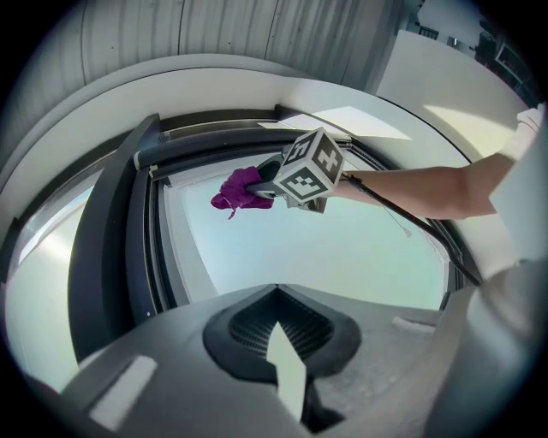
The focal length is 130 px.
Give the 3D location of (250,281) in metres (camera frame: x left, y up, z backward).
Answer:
(0.042, -0.098, -0.194)

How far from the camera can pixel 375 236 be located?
314 mm

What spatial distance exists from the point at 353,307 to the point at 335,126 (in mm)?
891

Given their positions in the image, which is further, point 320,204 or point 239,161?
point 239,161

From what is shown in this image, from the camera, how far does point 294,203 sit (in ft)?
0.760

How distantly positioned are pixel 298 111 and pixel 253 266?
104.8cm

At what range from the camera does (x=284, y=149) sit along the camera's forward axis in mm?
206

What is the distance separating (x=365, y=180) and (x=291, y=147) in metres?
0.129

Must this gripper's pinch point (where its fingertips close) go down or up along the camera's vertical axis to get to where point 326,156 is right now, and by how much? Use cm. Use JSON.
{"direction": "up", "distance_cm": 13.8}

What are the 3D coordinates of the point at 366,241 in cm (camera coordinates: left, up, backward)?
(-23.7, -5.5, -29.6)

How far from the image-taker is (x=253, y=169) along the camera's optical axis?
25.5cm

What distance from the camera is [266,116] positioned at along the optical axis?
875mm

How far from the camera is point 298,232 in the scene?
0.889 ft

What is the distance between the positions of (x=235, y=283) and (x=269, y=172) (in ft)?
0.734

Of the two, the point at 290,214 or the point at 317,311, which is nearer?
the point at 317,311

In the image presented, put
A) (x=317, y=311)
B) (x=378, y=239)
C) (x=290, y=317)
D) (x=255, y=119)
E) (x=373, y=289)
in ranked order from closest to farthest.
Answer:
(x=317, y=311) → (x=290, y=317) → (x=373, y=289) → (x=378, y=239) → (x=255, y=119)

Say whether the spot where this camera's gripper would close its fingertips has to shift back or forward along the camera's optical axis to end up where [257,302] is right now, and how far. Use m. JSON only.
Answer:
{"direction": "back", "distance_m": 0.032}

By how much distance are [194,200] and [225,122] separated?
80.0 cm

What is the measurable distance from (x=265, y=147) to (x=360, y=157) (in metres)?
0.501

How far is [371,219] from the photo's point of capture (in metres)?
0.355

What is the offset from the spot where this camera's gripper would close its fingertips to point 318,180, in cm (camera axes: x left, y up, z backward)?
(-4.6, 10.5, -4.8)

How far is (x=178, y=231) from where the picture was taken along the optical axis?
21.2 cm

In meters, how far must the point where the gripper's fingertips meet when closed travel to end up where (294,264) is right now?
0.122

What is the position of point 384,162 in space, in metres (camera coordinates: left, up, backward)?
(-0.511, 0.275, -0.477)

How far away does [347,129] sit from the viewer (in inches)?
23.10

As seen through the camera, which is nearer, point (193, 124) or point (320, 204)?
point (320, 204)

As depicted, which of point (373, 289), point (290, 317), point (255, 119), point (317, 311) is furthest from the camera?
point (255, 119)
